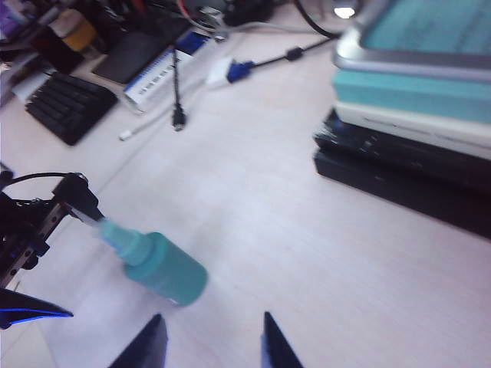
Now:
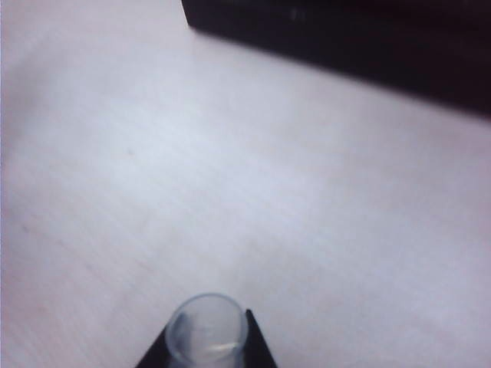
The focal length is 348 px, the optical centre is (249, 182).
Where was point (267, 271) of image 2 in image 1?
[369, 321]
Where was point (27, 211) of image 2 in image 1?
[238, 277]
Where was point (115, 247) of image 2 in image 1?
[287, 301]
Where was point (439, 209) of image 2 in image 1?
[465, 295]
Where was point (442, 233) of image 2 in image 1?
[465, 308]
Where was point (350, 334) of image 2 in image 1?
[413, 356]
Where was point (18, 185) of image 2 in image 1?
[232, 263]
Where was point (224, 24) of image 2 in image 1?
[342, 177]
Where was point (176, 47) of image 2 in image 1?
[312, 185]
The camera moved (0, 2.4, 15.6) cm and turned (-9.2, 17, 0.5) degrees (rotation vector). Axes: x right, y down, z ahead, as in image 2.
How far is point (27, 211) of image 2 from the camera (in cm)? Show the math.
Match in image 1: (238, 277)
Lens distortion: small
Corrected for the turn = (238, 277) rotated by (9.2, -17, -0.5) degrees = (133, 223)
Disparity in x = 133 - 27 = 106 px
Pixels from centre = 133 - 249 = -116 px
Depth = (focal length * move right - pixels from centre * move ahead) / disparity = (348 * 0 - (-116) * 15.6) / 106 = (0 - (-1809.6)) / 106 = 1809.6 / 106 = 17.1 cm
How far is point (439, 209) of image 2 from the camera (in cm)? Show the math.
Match in image 1: (465, 295)
Lens distortion: small
Corrected for the turn = (465, 295) rotated by (9.2, -17, -0.5) degrees = (337, 225)
Disparity in x = 337 - 439 = -102 px
Pixels from centre = 337 - 249 = 88 px
Depth = (focal length * move right - pixels from centre * move ahead) / disparity = (348 * 0 - 88 * 15.6) / (-102) = (0 - 1372.8) / (-102) = -1372.8 / (-102) = 13.5 cm
